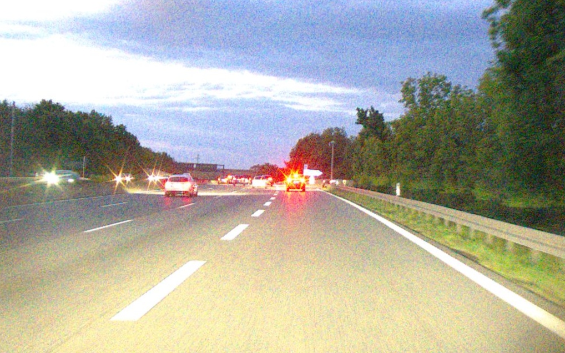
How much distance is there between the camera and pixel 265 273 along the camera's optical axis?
14.2 m

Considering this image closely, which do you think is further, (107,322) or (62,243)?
(62,243)

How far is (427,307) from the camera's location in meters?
10.5

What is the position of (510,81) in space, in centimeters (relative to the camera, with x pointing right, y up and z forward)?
(683, 270, 2644)

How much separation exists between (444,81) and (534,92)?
41054 millimetres

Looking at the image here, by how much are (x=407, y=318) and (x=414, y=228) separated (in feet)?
55.4

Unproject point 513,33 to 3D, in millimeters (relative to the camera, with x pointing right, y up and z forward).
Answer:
(6553, 3867, 25124)

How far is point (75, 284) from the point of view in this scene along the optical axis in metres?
12.7

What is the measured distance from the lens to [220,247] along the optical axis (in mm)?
19303

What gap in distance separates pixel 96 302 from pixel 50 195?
128 feet

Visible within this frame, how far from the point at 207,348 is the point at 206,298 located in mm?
3328

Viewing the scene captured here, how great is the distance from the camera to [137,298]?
11269 mm

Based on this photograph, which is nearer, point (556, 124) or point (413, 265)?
point (413, 265)

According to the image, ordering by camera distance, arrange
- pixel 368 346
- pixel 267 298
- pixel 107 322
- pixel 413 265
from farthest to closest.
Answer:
pixel 413 265
pixel 267 298
pixel 107 322
pixel 368 346

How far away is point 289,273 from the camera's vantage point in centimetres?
1426

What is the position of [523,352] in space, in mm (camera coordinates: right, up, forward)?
(2125, -1479, 7790)

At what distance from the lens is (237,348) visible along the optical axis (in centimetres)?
807

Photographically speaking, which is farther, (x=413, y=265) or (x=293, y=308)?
(x=413, y=265)

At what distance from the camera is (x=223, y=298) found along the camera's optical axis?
11286mm

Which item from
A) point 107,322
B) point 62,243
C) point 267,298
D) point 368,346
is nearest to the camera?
point 368,346

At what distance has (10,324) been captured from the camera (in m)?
9.34

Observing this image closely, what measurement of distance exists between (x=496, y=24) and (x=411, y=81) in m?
37.1

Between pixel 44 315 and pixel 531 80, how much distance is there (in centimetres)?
1783
